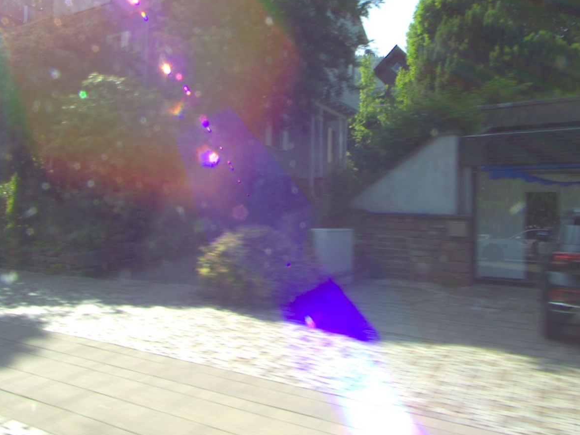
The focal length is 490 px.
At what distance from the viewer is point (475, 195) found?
10.8m

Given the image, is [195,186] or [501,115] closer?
[195,186]

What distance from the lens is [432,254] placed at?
35.1 feet

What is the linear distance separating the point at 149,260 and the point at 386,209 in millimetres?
5722

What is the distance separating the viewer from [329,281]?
379 inches

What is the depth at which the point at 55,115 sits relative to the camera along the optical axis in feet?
47.1

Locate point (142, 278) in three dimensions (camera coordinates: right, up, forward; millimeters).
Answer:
(-3075, -1215, 9900)

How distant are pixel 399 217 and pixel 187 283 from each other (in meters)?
4.83

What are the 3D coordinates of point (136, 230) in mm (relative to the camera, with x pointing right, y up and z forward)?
(-3688, -299, 11394)

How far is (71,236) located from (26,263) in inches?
47.4

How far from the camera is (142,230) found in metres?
11.5

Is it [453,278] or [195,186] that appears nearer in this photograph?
[453,278]

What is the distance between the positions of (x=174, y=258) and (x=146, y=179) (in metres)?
1.98

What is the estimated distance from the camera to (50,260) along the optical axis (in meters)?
10.7

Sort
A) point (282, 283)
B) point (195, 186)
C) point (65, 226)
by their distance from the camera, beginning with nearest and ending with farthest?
1. point (282, 283)
2. point (65, 226)
3. point (195, 186)

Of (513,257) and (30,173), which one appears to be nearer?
(513,257)

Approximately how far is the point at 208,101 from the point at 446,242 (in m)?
8.44

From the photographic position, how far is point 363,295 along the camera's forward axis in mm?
8886

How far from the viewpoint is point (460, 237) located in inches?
408

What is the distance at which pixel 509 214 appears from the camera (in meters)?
11.8

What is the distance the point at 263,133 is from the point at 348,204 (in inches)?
333

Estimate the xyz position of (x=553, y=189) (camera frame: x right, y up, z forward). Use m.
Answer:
(5.86, 0.62, 11.37)

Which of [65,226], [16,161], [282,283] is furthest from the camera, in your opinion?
[16,161]
